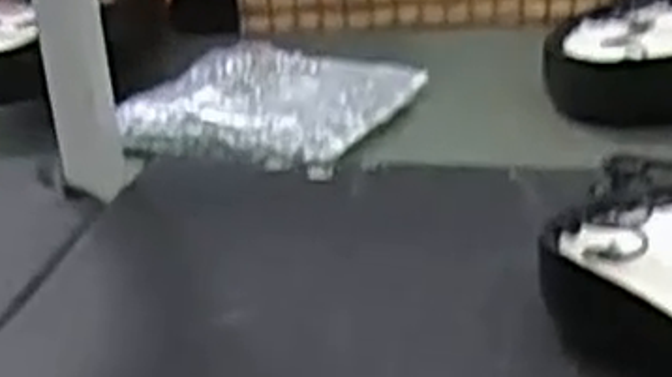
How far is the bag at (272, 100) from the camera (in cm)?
126.3
